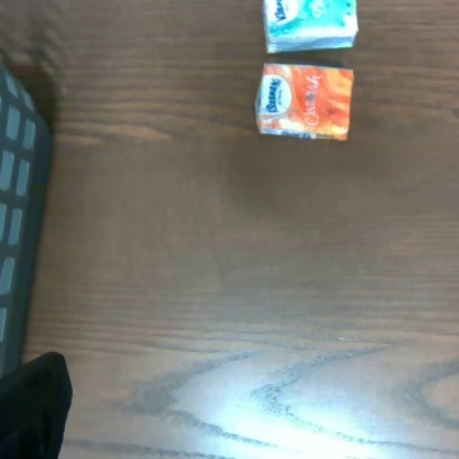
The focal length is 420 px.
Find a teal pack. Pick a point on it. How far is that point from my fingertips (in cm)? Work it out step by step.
Where the fingertips would meet: at (260, 377), depth ≈ 9.5 cm
Teal pack: at (307, 24), depth ≈ 33.3 cm
Forward = object depth - fingertip depth = 33.3 - 9.5 = 23.8 cm
Right of the fingertips ≈ 3.6 cm
Down from the fingertips ≈ -20.0 cm
Straight-line distance = sqrt(forward^2 + right^2 + down^2) = sqrt(23.8^2 + 3.6^2 + (-20.0)^2) = 31.3 cm
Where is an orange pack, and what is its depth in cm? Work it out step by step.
Position in the image: (305, 91)
Edge pixels: (256, 98), (349, 104)
Apparent size = sqrt((349 - 256)^2 + (104 - 98)^2) = 93 px
Physical size ≈ 7.3 cm
Distance = focal length * physical size / apparent size = 420 * 7.3 / 93 = 33.0 cm
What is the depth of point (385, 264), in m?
0.336
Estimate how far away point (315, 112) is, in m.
0.326
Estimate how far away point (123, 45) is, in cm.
36.9
